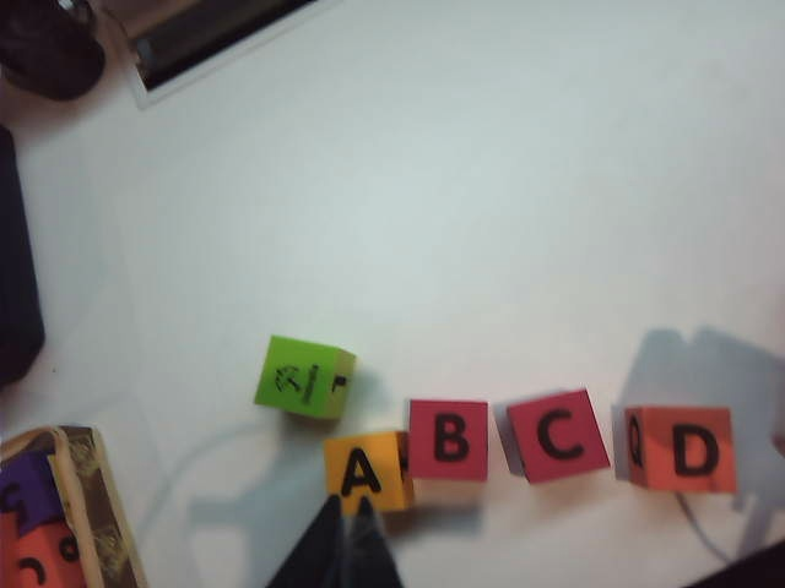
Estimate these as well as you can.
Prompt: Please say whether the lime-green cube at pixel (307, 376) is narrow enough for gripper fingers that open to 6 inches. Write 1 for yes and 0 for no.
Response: 1

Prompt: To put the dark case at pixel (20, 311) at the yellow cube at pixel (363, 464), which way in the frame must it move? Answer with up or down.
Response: down

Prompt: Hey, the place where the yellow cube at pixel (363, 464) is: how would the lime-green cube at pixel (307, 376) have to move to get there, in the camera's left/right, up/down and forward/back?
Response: right: 1.6 inches, down: 2.1 inches and back: 0.9 inches

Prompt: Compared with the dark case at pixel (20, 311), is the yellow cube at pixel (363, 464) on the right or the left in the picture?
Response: right

